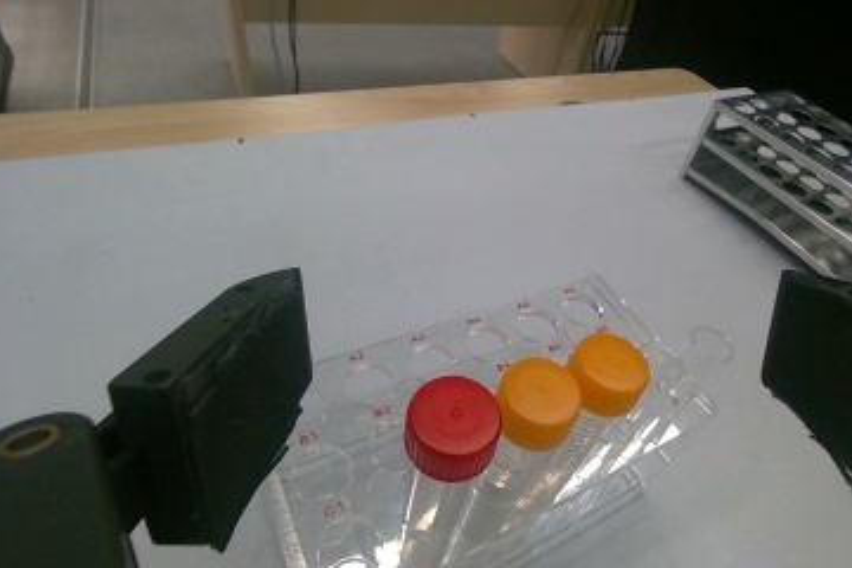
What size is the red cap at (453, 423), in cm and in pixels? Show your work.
Real span ≈ 2.2 cm
Endpoints: (453, 377), (453, 481)
Apparent span = 481 - 377 = 104 px
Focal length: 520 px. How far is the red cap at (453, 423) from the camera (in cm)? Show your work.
Depth = focal length · real span / apparent span = 520 · 2.2 / 104 = 11.0 cm
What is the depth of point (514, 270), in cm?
33.5
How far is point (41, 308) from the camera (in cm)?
25.5
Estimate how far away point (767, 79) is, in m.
1.07
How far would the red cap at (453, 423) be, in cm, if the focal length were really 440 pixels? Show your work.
Depth = focal length · real span / apparent span = 440 · 2.2 / 104 = 9.3 cm
